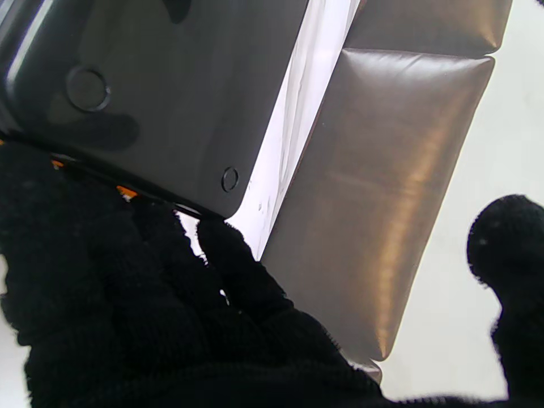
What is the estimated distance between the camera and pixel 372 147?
16.02 inches

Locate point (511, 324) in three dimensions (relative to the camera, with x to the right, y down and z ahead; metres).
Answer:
(0.060, 0.030, 0.082)

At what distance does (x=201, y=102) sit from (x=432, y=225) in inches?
12.19

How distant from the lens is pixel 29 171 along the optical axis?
0.264 ft

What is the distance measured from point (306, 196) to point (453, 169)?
6.67 inches

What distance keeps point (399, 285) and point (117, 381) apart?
33.0 centimetres

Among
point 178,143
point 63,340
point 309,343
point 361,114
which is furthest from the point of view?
point 361,114

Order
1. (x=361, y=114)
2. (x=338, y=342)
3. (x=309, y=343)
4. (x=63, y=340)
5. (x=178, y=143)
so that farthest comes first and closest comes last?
(x=361, y=114) > (x=338, y=342) > (x=178, y=143) > (x=309, y=343) > (x=63, y=340)

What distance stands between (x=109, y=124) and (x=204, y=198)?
5.4 cm

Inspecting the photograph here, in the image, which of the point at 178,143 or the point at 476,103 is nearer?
the point at 178,143

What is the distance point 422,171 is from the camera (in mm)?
374

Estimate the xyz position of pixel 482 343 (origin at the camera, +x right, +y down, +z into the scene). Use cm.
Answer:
(19.7, 13.1, 30.5)

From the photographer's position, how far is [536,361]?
0.246 feet

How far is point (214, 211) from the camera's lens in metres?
0.148

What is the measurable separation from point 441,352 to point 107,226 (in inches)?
13.37

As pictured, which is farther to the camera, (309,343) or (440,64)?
(440,64)

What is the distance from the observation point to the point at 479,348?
30.4 centimetres

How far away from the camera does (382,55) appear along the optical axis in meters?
0.444

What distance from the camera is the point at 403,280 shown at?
344 mm

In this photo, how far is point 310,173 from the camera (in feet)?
1.408

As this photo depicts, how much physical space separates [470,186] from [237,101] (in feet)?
1.020

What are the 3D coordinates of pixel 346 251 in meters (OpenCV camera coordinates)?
(0.088, 0.056, 0.377)

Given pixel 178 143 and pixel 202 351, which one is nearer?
pixel 202 351
